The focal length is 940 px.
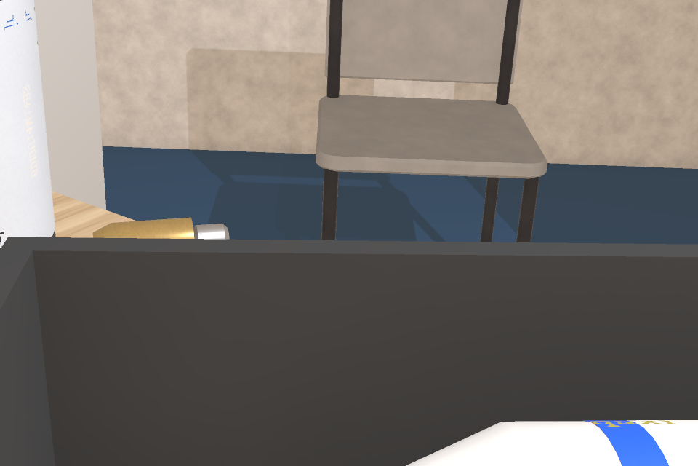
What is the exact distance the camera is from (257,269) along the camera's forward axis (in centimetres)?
20.5

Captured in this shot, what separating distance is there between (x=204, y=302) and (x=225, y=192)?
2581 mm

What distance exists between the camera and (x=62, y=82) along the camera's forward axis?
46.73 inches

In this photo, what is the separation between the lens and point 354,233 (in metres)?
2.539

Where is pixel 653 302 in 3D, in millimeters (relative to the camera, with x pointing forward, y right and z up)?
(216, 70, -16)

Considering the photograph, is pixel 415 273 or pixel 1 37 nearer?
pixel 415 273

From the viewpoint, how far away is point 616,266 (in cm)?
21.1

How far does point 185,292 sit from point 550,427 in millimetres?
83

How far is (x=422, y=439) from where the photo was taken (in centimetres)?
22.7

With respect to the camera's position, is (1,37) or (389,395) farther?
(1,37)

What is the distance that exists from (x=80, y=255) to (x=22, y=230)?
0.084 metres

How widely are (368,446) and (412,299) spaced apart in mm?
41

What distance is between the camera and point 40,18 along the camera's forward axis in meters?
1.133

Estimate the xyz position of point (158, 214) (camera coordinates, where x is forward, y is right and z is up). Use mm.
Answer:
(2596, -529, 51)

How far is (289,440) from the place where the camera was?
0.737ft

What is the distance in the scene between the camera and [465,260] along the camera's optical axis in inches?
8.18

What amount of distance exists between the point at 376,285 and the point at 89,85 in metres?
1.094

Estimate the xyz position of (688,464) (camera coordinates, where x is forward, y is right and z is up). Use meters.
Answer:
(0.171, 0.062, -0.042)

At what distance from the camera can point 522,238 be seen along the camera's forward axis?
181.0cm

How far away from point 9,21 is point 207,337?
109 millimetres
